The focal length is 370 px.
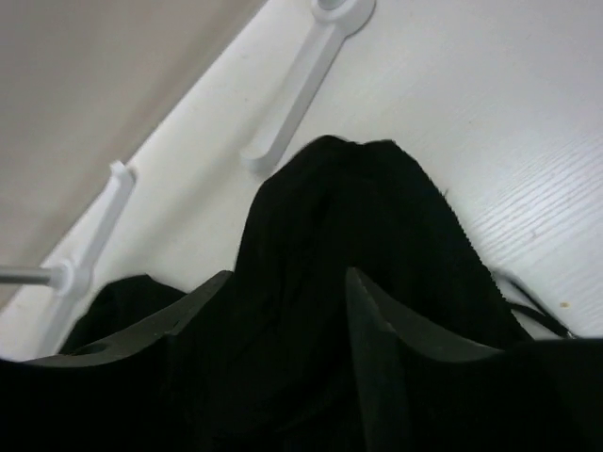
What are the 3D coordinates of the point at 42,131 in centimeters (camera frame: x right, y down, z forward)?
(-32.8, -12.3, 46.4)

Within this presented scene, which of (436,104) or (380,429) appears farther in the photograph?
(436,104)

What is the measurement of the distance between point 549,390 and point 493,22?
1.137 feet

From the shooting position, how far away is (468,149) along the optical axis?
290 mm

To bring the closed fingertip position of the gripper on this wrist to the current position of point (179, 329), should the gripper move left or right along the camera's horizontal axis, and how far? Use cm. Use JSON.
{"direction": "left", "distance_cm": 2.4}

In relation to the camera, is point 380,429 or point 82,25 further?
point 82,25

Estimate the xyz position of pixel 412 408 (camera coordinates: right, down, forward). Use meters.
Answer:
(0.017, 0.028, 0.058)

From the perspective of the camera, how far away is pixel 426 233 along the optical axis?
0.27m

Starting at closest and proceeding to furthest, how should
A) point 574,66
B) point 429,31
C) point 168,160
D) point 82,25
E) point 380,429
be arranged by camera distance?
point 380,429 → point 574,66 → point 429,31 → point 82,25 → point 168,160

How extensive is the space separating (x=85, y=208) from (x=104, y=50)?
26.9 cm

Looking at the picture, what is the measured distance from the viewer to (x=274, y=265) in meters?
0.32

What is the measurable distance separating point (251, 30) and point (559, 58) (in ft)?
1.06

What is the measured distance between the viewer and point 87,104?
1.518 ft

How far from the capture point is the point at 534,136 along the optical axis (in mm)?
268

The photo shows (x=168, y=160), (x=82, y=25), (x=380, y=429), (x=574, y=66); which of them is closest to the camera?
(x=380, y=429)

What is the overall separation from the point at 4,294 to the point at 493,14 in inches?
32.46

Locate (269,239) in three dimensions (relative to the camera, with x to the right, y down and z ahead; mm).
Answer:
(-29, 10, 327)

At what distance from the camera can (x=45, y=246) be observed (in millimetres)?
618

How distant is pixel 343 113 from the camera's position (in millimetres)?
354

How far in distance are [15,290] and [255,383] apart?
57.4cm

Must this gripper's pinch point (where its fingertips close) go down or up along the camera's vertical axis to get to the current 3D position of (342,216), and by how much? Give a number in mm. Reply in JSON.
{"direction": "up", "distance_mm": 30}

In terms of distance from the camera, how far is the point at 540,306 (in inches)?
9.83

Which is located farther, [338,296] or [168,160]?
[168,160]

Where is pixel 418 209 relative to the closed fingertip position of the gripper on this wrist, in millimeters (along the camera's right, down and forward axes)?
(90, -33, 125)

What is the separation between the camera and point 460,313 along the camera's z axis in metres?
0.24

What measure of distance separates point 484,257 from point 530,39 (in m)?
0.17

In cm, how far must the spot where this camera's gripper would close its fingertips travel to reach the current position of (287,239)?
17.3
